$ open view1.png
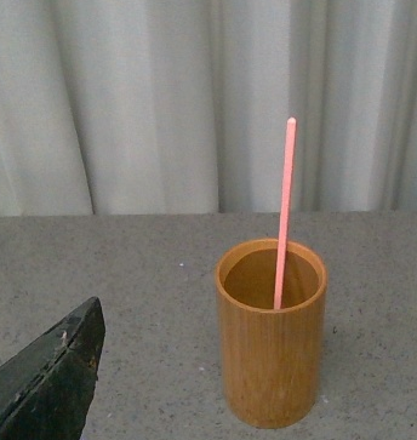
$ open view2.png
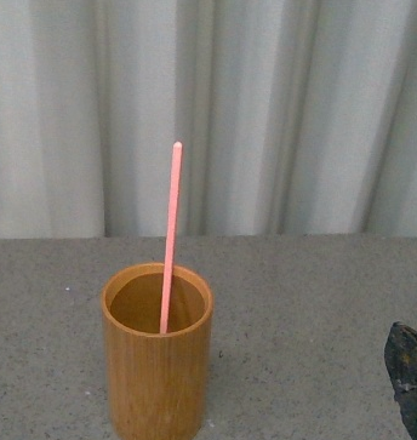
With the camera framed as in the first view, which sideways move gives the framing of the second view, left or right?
Right
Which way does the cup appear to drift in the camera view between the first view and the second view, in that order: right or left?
Left
